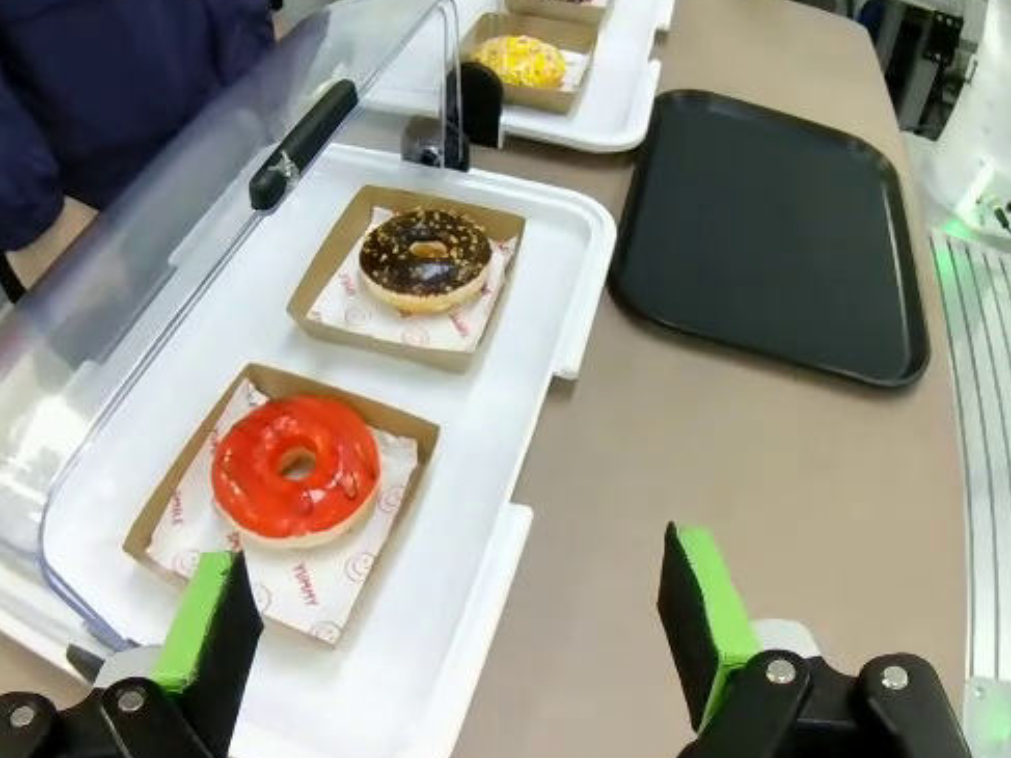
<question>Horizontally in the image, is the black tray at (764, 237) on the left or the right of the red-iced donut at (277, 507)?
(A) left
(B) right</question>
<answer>B</answer>
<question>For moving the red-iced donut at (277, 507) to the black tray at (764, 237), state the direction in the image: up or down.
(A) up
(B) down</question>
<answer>A</answer>
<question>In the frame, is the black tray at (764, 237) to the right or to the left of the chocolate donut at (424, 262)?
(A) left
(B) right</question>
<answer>B</answer>
